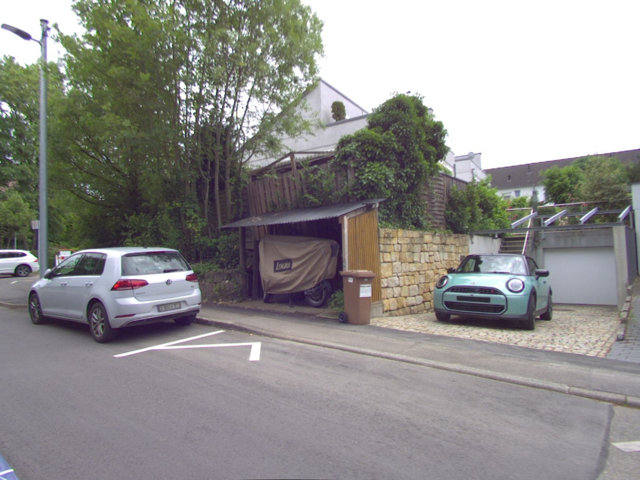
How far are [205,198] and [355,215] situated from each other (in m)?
5.96

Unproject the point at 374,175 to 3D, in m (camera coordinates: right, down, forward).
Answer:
(1.18, -1.39, 8.94)

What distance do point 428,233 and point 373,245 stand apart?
8.76 feet

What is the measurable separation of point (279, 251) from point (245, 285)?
69.1 inches

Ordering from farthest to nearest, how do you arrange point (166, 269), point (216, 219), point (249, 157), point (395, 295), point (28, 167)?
point (28, 167), point (216, 219), point (249, 157), point (395, 295), point (166, 269)

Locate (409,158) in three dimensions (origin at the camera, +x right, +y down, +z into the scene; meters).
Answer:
(2.14, -1.90, 9.77)

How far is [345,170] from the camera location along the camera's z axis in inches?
366

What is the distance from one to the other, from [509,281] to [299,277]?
385cm

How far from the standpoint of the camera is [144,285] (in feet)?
19.4

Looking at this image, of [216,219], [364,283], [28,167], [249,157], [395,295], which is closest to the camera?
[364,283]

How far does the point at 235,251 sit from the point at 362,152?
4142 mm

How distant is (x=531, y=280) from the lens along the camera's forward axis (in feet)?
24.3

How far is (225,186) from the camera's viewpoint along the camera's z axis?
38.0ft

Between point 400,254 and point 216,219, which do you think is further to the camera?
point 216,219

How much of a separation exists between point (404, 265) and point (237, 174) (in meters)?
5.97

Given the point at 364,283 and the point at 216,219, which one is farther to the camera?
the point at 216,219

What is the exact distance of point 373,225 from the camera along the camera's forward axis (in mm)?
8300

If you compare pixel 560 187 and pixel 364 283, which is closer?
pixel 364 283

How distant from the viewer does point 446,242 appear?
11.3 metres

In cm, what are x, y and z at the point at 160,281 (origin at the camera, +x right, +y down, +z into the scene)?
(-252, 64, 612)

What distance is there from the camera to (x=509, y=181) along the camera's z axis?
5140 centimetres

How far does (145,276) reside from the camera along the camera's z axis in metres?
5.99

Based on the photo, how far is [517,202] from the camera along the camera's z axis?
21.1m
